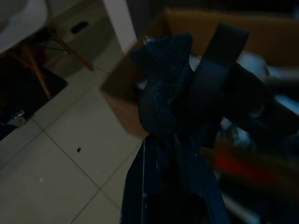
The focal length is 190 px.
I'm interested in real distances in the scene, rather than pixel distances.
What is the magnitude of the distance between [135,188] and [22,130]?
45.97 inches

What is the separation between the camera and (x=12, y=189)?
833mm

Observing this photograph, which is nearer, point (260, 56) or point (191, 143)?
point (191, 143)

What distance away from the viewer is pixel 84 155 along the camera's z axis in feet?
2.806

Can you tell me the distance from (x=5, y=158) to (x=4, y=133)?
163mm

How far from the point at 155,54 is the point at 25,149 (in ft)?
3.517

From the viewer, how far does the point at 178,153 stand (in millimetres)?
79

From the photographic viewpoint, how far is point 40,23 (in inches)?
34.05

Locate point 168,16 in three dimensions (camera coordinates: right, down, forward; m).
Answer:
(0.037, -0.192, 0.387)

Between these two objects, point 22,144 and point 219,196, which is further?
point 22,144

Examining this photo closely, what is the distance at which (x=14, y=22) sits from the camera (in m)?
0.825

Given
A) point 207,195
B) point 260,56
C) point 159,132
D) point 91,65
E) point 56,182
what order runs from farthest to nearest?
1. point 91,65
2. point 56,182
3. point 260,56
4. point 159,132
5. point 207,195

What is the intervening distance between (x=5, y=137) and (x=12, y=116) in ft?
0.381

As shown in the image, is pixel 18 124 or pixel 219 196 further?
pixel 18 124

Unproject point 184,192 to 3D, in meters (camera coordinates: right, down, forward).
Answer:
(0.012, 0.029, 0.067)

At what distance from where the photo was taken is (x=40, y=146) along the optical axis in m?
0.927

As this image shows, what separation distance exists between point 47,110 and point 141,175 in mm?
1126

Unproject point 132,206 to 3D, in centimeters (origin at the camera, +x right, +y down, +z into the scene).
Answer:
(-0.6, 3.2, 6.2)

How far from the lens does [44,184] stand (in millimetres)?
825

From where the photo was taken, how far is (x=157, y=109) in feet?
0.281

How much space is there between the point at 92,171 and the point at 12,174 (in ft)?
1.300

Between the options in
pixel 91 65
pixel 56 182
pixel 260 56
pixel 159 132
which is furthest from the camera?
pixel 91 65

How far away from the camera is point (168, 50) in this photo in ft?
0.297
